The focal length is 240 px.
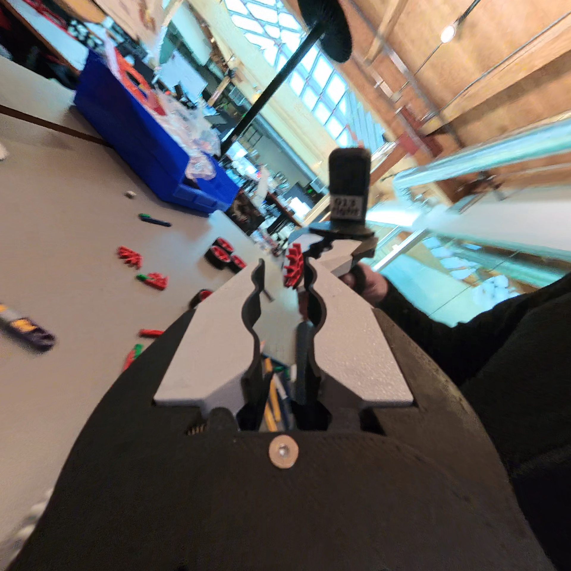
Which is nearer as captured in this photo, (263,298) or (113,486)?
(113,486)

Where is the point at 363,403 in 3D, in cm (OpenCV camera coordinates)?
(2.0, 3.1, 6.2)

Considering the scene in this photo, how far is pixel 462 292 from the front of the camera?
10.463 feet

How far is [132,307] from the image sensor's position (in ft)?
0.753

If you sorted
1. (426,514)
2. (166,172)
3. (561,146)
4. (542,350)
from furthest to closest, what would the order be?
1. (561,146)
2. (166,172)
3. (542,350)
4. (426,514)

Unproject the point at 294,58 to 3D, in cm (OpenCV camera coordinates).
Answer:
(5.1, -122.9, 129.8)

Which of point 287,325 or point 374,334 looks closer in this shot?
point 374,334

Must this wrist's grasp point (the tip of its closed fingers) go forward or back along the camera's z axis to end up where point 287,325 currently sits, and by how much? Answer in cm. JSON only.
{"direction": "forward", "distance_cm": 33.3}

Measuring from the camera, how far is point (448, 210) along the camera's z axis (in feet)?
12.723

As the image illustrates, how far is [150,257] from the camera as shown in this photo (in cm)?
30.6

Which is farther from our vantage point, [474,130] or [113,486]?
[474,130]

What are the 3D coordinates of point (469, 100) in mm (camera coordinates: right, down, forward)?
(1947, -1960, 2536)

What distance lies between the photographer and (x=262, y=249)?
7.061 feet

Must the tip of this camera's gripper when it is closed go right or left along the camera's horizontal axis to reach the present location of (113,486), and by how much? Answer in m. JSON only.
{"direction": "left", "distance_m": 0.032}

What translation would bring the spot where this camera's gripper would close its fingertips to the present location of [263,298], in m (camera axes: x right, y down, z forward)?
(-0.044, 0.043, 0.339)

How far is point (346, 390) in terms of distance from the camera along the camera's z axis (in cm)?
6.5

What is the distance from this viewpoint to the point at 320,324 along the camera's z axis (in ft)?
0.289

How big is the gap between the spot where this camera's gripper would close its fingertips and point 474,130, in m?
4.364

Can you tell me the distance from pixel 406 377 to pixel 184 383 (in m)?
0.062

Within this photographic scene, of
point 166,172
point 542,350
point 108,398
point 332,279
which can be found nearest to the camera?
point 108,398

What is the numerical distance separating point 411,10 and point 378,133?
203.3 centimetres

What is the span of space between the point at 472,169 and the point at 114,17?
3.056 metres

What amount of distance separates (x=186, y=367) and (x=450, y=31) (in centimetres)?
359.1

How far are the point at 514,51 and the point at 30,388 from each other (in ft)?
12.067

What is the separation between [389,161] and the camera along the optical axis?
3796 millimetres

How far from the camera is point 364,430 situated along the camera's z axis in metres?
0.064

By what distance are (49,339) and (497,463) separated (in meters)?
0.227
